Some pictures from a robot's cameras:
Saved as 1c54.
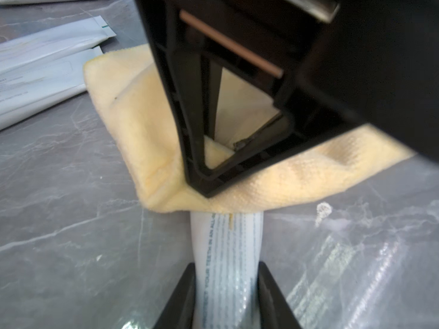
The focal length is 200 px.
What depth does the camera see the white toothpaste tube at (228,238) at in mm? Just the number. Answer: 93
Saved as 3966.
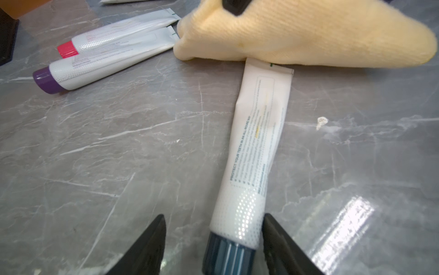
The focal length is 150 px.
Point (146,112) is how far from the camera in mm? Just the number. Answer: 162
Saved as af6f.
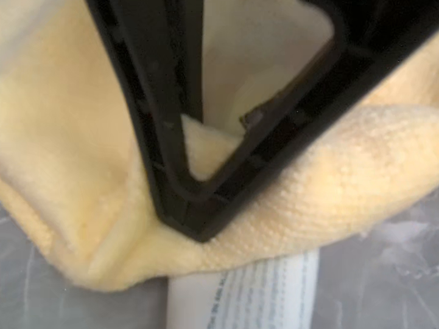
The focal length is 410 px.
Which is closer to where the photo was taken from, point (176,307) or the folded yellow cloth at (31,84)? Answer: point (176,307)
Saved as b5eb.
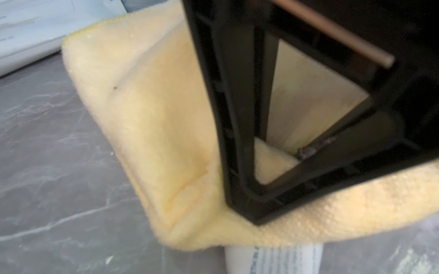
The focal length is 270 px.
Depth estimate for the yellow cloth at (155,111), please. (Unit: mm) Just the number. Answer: 105
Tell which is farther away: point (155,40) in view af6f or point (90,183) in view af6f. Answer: point (90,183) in view af6f
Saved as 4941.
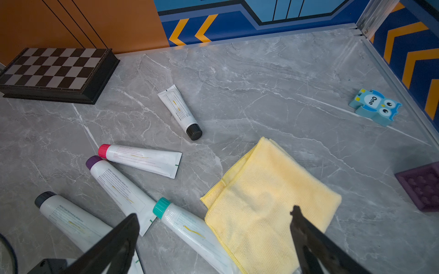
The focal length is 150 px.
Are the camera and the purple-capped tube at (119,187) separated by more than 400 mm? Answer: no
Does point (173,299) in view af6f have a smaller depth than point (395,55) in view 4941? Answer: yes
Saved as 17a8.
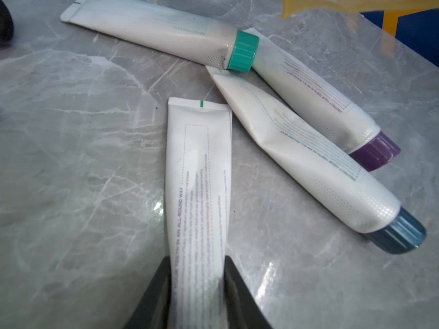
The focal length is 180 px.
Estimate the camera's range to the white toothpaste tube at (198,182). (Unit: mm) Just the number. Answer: 107
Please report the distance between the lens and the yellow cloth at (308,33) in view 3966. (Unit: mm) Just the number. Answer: 111
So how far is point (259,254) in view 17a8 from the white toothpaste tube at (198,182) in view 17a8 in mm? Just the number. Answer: 57
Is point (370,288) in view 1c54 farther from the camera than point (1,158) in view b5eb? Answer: no
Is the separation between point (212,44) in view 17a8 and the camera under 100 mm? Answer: no
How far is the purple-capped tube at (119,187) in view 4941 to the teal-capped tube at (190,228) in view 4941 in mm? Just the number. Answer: 149
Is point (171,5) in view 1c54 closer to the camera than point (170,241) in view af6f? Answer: yes
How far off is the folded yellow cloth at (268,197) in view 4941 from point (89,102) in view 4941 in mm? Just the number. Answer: 474
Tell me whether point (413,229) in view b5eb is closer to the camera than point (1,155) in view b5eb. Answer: yes
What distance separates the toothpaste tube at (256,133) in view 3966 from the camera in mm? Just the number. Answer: 122
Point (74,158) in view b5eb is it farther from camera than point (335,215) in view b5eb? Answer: yes
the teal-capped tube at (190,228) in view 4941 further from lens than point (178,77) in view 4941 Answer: no
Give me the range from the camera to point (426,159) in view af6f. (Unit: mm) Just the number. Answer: 91
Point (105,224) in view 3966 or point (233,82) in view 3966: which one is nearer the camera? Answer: point (105,224) in view 3966
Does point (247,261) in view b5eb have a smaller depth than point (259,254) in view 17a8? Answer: yes
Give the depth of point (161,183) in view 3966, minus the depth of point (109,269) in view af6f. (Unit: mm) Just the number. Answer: 24
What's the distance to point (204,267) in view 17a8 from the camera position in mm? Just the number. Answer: 88
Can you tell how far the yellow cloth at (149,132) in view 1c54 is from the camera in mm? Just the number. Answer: 105
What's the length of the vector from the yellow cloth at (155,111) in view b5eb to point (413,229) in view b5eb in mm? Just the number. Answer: 109
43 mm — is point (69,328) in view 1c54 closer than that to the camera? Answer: no
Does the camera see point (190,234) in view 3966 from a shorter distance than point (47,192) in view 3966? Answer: yes
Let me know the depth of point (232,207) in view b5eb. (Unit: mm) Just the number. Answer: 96
